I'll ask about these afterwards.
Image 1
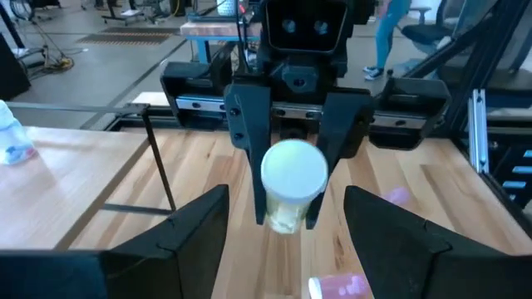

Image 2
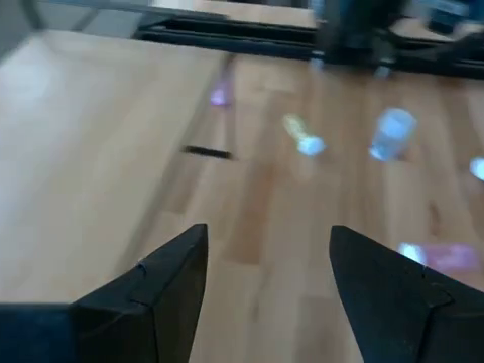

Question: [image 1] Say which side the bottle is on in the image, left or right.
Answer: left

